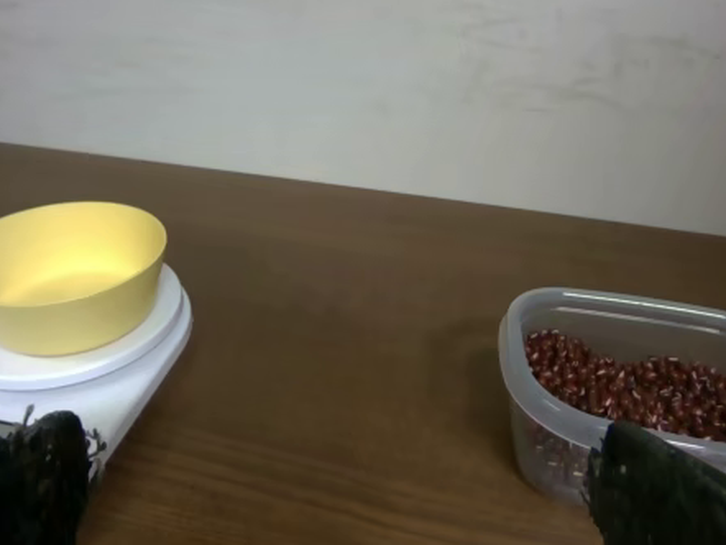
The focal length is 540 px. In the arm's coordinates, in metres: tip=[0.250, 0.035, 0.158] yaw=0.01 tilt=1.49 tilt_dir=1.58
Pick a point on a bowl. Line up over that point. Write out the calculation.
Bowl: pixel (50, 273)
Where the gripper would land: below the image
Offset right in the image ~ -0.198 m
Offset up in the image ~ 0.237 m
Image right, in the arm's axes = (cos(yaw), sin(yaw)) = (cos(0.01), sin(0.01)) = (1.000, 0.010)
Image up, in the arm's axes = (-sin(yaw), cos(yaw)) = (-0.010, 1.000)
Move = offset right * image right + offset up * image up = -0.198 * (1.000, 0.010) + 0.237 * (-0.010, 1.000) = (-0.200, 0.235) m
Target = tip + move = (0.250, 0.035) + (-0.200, 0.235) = (0.050, 0.270) m
Distance to move = sqrt((-0.200)**2 + 0.235**2) = 0.309 m
Lined up before moving (within 0.02 m)? 0.309 >= 0.02, so no
